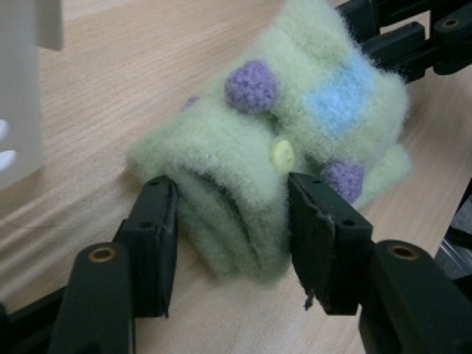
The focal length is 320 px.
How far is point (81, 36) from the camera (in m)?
0.132
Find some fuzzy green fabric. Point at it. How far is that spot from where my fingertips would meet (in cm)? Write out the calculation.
Where the fingertips would meet: at (235, 198), depth ~ 11.4 cm
Fuzzy green fabric: at (317, 99), depth ~ 11.1 cm
Forward = object depth - fingertip depth = 11.1 - 11.4 = -0.3 cm
Right of the fingertips ~ 2.8 cm
Down from the fingertips ~ -3.4 cm
Distance = sqrt(forward**2 + right**2 + down**2) = sqrt((-0.3)**2 + 2.8**2 + (-3.4)**2) = 4.4 cm
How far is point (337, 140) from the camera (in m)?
0.110
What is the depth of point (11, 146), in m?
0.079
